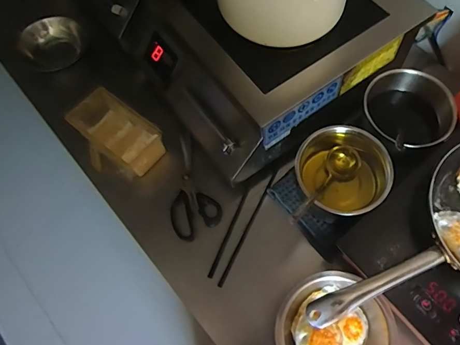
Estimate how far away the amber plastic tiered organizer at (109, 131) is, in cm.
77.6
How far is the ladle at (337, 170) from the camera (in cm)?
67.9
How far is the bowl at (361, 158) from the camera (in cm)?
71.1
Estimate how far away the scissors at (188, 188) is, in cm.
75.4
